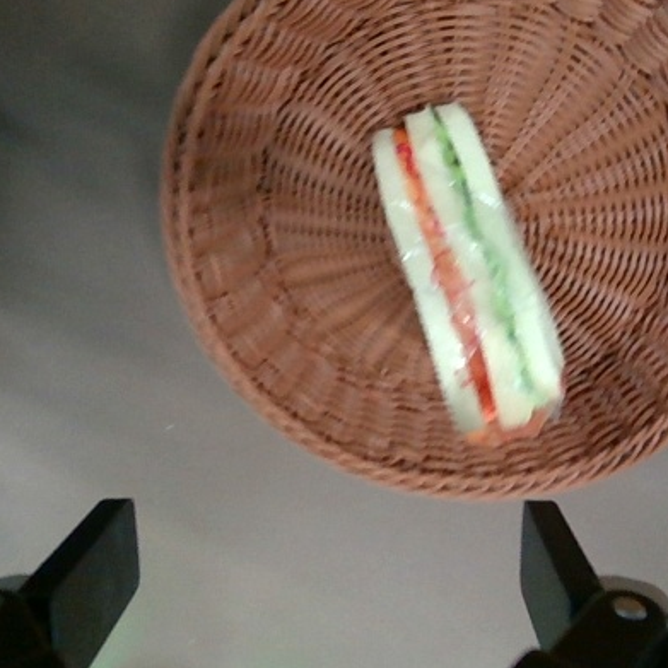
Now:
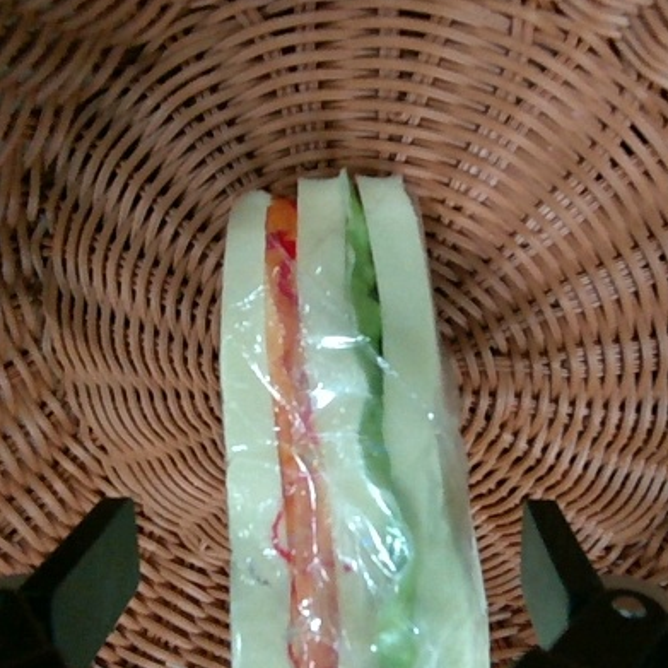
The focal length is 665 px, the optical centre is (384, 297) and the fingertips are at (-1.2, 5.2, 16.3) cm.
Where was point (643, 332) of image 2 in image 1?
[612, 159]
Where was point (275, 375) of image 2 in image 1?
[415, 208]
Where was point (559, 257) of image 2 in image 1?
[553, 127]
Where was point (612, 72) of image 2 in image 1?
[558, 20]
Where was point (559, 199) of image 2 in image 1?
[545, 95]
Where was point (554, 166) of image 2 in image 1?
[538, 78]
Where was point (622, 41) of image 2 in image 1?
[557, 3]
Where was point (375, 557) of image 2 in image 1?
[483, 270]
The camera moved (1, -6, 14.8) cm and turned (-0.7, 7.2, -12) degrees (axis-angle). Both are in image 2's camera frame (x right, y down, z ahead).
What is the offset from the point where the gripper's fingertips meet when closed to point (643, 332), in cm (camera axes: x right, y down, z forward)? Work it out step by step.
Match in image 1: (612, 159)
Lens distortion: small
Corrected for the turn = (612, 159) rotated by (0.7, -7.2, 12) degrees = (546, 196)
Disparity in y = 196 − 332 = -136 px
Pixels from centre = 196 − 297 = -101 px
Depth = (focal length × move down − pixels from centre × move ahead) / disparity = (665 × (-6) − (-101) × 14.8) / (-136) = (-3990 − (-1494.8)) / (-136) = -2495.2 / (-136) = 18.3 cm
Right of the camera = (x − centre x) × depth / focal length = (643 − 384) × 18.3 / 665 = 7.1 cm
Down from the camera = (y − centre y) × depth / focal length = (332 − 297) × 18.3 / 665 = 1.0 cm
Offset = (right, down, depth) − fingertips = (7.1, 1.0, 18.3) − (-1.2, 5.2, 16.3) = (8.3, -4.2, 2.0) cm
Between the fingers? no
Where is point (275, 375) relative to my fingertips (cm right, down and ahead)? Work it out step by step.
Match in image 1: (415, 208)
Lens distortion: small
Corrected for the turn = (415, 208) rotated by (0.7, -7.2, 12) degrees = (351, 199)
Disparity in y = 199 − 375 = -176 px
Pixels from centre = 199 − 297 = -98 px
Depth = (focal length × move down − pixels from centre × move ahead) / disparity = (665 × (-6) − (-98) × 14.8) / (-176) = (-3990 − (-1450.4)) / (-176) = -2539.6 / (-176) = 14.4 cm
Right of the camera = (x − centre x) × depth / focal length = (275 − 384) × 14.4 / 665 = -2.4 cm
Down from the camera = (y − centre y) × depth / focal length = (375 − 297) × 14.4 / 665 = 1.7 cm
Offset = (right, down, depth) − fingertips = (-2.4, 1.7, 14.4) − (-1.2, 5.2, 16.3) = (-1.2, -3.5, -1.9) cm
Between the fingers? no
